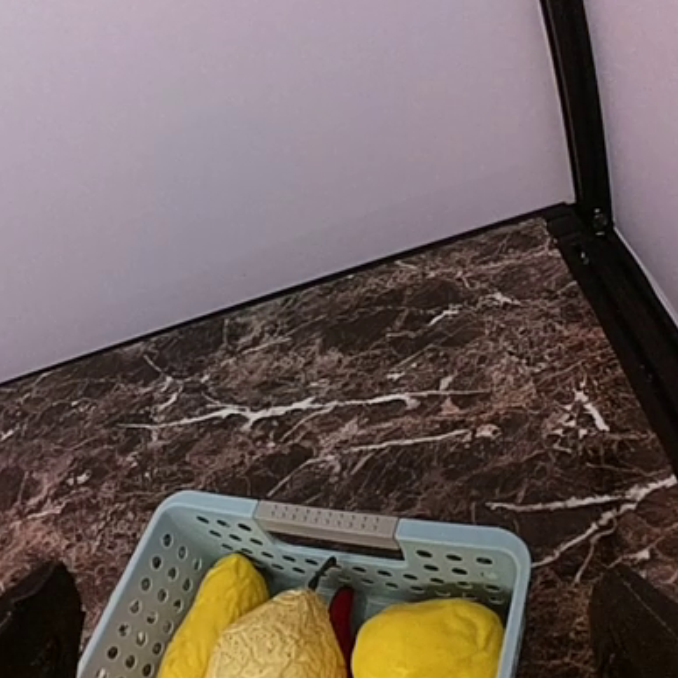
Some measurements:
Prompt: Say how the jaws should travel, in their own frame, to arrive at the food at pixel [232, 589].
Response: left by 5.9 cm, down by 19.5 cm, forward by 15.0 cm

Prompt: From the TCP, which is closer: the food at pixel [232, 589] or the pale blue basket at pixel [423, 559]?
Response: the pale blue basket

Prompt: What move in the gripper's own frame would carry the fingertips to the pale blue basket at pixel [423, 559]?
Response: right by 4.2 cm, down by 14.0 cm, forward by 12.8 cm

